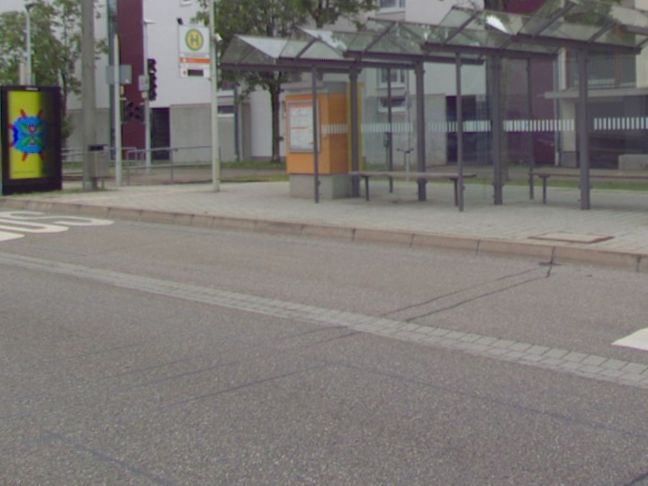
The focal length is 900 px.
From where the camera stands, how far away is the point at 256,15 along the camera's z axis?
30818mm

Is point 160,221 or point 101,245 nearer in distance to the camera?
point 101,245

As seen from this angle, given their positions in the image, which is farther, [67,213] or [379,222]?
[67,213]

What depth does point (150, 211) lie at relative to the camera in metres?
15.1

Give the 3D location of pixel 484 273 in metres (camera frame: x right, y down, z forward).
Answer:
(1.63, 0.30, 9.11)

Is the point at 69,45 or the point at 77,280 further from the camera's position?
the point at 69,45

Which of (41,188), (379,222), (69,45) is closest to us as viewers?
(379,222)

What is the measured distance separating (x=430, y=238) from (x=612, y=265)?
8.03 ft

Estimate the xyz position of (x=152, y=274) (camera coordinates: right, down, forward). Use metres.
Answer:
(-1.87, 0.32, 10.18)

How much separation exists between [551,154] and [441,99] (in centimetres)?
446

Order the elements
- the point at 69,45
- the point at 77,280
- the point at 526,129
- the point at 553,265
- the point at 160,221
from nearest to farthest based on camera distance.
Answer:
the point at 553,265, the point at 77,280, the point at 526,129, the point at 160,221, the point at 69,45

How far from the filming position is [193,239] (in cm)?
1269

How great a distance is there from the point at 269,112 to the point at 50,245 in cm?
2423

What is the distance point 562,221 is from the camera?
11.4 metres

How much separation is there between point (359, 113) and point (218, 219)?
11.6 feet

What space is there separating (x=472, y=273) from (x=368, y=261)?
1.47m

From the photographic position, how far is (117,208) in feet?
52.4

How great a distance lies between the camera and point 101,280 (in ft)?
33.2

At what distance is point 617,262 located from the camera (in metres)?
8.87

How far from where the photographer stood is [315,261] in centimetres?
1030

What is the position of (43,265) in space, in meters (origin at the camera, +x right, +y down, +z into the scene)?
(-3.37, 0.23, 11.34)

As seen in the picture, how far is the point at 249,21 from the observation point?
101 feet

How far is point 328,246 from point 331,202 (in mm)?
3599
